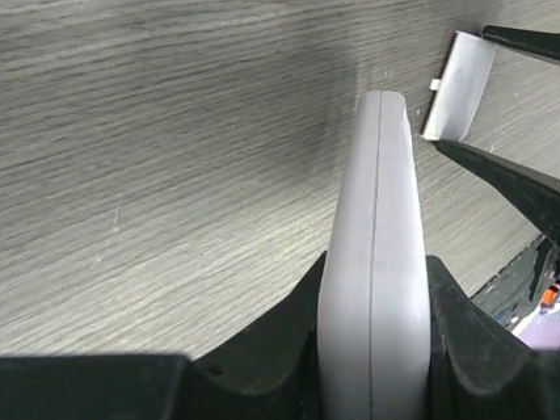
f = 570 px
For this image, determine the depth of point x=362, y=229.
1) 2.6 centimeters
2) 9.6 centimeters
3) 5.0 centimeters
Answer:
2) 9.6 centimeters
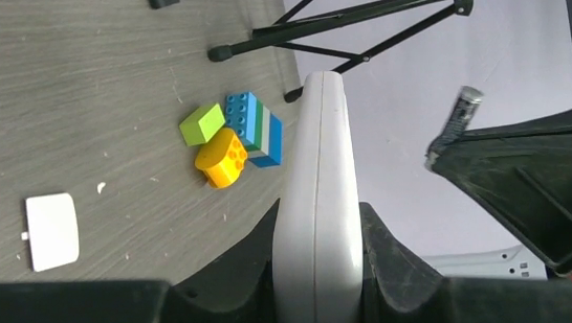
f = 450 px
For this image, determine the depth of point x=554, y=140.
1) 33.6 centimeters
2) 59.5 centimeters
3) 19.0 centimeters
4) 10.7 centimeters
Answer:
3) 19.0 centimeters
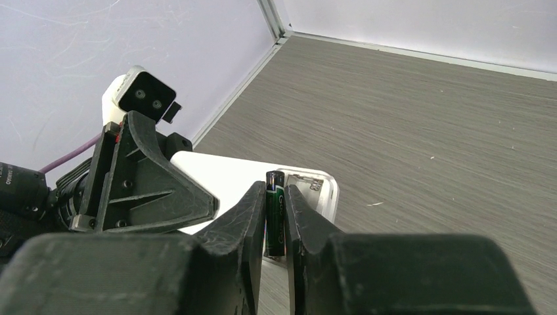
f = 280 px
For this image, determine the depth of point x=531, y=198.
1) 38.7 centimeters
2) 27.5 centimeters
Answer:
1) 38.7 centimeters
